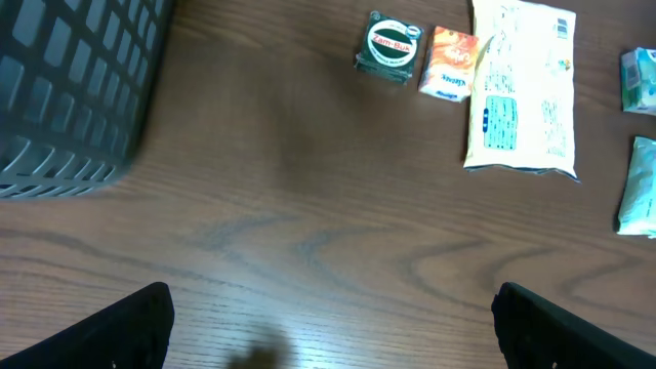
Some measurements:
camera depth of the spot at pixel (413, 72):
0.386 meters
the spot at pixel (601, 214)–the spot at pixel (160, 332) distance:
0.476 meters
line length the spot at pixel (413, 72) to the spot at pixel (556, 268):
0.278 meters
